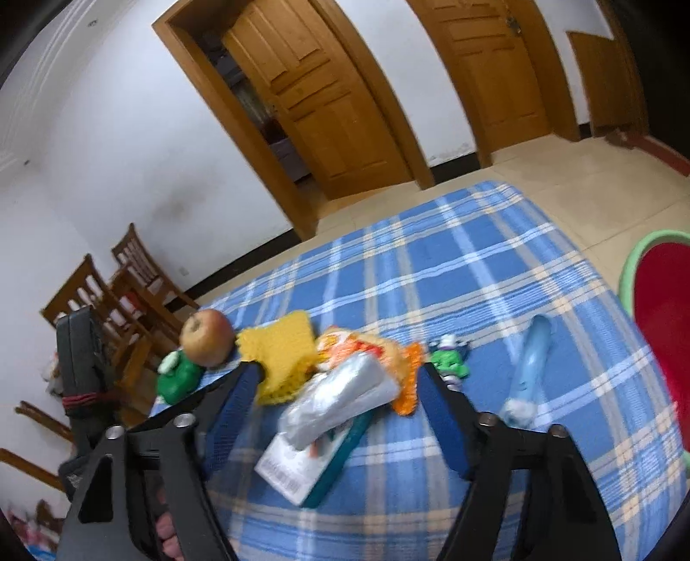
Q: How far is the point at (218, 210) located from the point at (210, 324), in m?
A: Approximately 1.698 m
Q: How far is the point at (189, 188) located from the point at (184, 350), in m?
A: Approximately 1.741 m
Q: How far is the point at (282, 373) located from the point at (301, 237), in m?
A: Approximately 1.720 m
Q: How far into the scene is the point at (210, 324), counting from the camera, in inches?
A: Approximately 10.9 in
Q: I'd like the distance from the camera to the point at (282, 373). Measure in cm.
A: Approximately 19.9 cm
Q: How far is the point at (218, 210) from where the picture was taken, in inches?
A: Approximately 66.4 in
